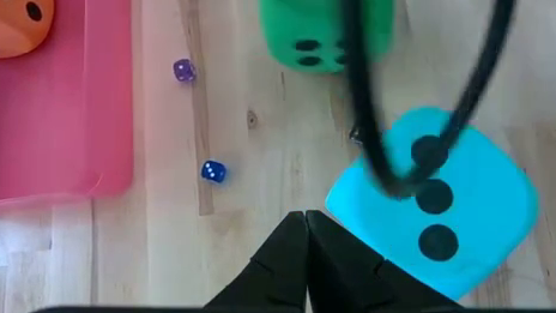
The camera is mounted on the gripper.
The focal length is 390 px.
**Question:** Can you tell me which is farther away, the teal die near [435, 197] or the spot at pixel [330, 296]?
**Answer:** The teal die near [435, 197].

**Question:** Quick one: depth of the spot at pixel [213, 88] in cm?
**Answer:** 31.0 cm.

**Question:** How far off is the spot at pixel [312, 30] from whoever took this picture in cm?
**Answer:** 22.1 cm.

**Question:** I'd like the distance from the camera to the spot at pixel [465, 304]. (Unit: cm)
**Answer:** 23.9 cm.

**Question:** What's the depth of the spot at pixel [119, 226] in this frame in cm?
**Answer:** 30.2 cm.

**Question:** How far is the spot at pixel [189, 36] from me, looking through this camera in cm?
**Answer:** 32.6 cm.

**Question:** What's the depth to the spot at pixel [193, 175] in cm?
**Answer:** 29.8 cm.

